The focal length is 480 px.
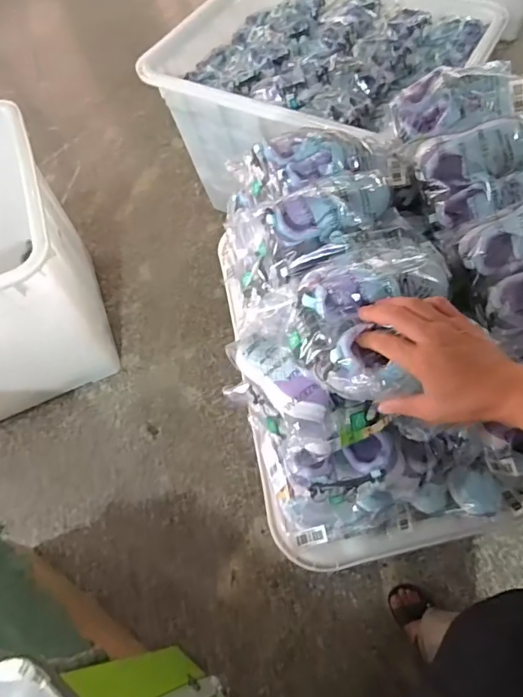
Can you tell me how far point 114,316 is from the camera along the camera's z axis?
6.002ft

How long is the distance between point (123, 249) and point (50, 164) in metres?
0.69

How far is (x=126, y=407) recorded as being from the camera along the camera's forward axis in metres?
1.65

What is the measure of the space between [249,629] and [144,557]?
1.127ft

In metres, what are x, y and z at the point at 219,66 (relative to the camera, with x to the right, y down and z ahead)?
(-0.137, -0.934, 1.508)

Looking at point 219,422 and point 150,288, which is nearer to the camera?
point 219,422

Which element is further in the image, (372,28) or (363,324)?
(372,28)

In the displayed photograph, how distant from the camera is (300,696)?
4.149ft

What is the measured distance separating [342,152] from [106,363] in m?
1.24

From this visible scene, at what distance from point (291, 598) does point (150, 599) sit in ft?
1.24

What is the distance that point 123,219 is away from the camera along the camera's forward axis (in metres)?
2.01

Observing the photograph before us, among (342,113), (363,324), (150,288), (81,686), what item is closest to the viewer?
(363,324)

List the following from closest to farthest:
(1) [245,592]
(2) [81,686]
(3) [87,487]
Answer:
(2) [81,686]
(1) [245,592]
(3) [87,487]

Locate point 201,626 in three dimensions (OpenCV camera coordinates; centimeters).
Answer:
(-15.1, 71.7, 134.6)

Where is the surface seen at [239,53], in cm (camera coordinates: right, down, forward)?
(-7.3, -98.2, 150.9)

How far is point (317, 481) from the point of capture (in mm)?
647

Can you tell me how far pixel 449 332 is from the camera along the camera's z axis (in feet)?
1.46

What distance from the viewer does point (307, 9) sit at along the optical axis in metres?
1.53

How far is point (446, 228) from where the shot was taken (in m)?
0.63

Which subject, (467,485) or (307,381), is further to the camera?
(467,485)

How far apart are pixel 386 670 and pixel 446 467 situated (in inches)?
32.33

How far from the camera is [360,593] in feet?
4.30

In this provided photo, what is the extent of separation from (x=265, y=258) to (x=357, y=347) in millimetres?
225
